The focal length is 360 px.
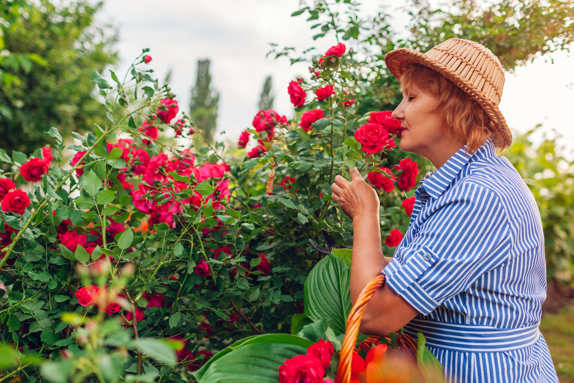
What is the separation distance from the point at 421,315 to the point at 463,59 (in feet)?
2.69

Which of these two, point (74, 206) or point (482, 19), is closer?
point (74, 206)

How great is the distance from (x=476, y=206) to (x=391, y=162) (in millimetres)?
1289

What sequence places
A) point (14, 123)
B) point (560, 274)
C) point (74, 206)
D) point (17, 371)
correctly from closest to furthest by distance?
point (17, 371) < point (74, 206) < point (560, 274) < point (14, 123)

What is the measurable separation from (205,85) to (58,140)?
124 feet

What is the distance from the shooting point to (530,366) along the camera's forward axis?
3.41 feet

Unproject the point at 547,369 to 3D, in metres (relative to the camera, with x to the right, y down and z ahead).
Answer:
(0.87, 0.59, 1.19)

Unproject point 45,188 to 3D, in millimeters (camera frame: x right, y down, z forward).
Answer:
(-817, -10, 1211)

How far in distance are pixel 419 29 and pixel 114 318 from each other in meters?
2.04

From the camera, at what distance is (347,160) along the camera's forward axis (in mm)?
1327

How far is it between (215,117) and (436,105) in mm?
36283

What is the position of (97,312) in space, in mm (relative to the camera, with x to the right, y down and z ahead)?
(-689, 438, 1298)

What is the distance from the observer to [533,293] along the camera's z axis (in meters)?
1.10

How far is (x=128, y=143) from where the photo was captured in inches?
62.8

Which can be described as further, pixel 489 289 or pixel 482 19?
pixel 482 19

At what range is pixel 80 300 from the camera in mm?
1118

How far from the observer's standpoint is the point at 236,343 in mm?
907

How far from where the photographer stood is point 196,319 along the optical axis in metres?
1.53

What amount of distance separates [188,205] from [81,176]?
0.48 meters

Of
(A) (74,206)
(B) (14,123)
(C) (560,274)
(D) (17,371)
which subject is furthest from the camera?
(B) (14,123)

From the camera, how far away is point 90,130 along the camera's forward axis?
8.10 meters

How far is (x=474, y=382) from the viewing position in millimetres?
964

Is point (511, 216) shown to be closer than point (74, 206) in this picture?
Yes
